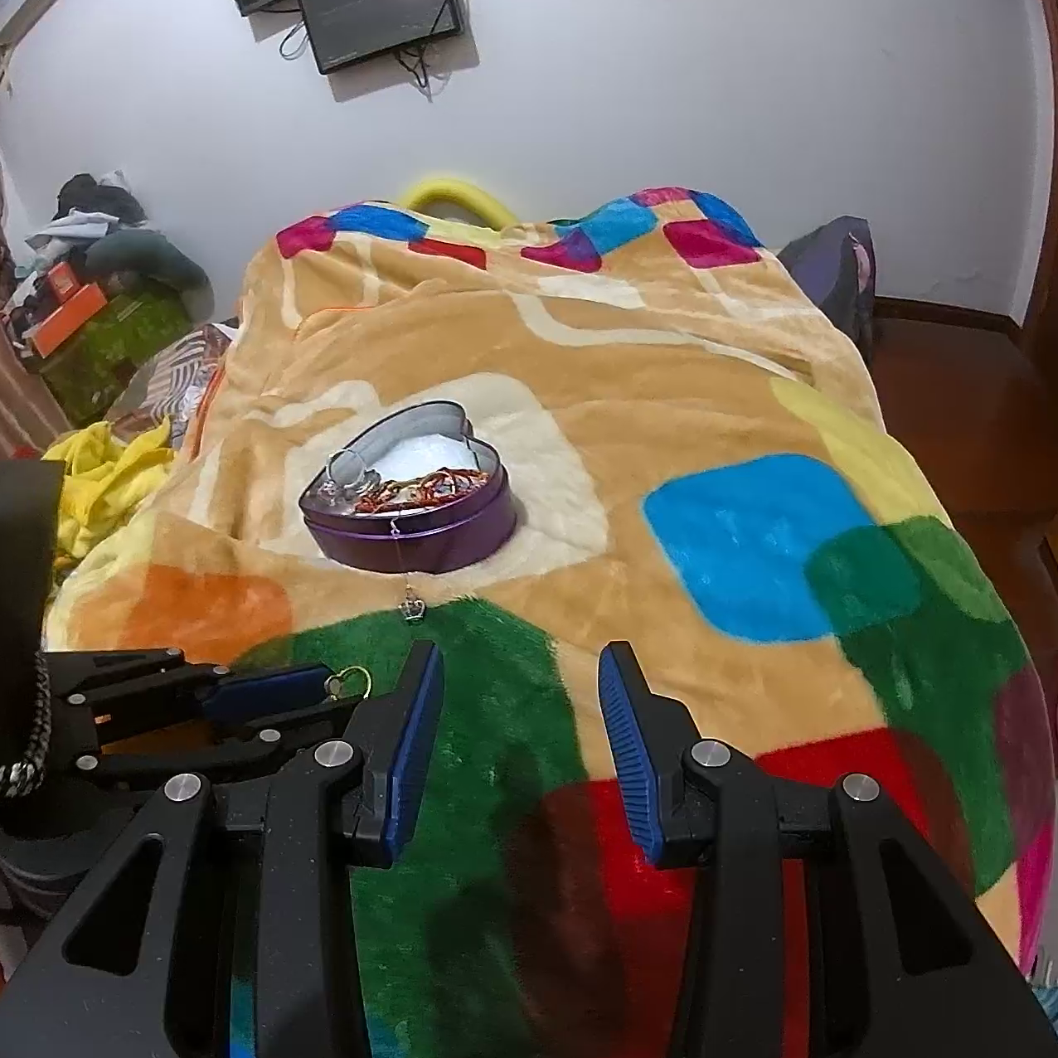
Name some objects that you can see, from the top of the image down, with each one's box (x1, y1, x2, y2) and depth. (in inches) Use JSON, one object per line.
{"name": "purple heart-shaped box", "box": [298, 400, 517, 574], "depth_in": 8.4}
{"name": "yellow cloth", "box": [43, 418, 176, 570], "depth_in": 19.1}

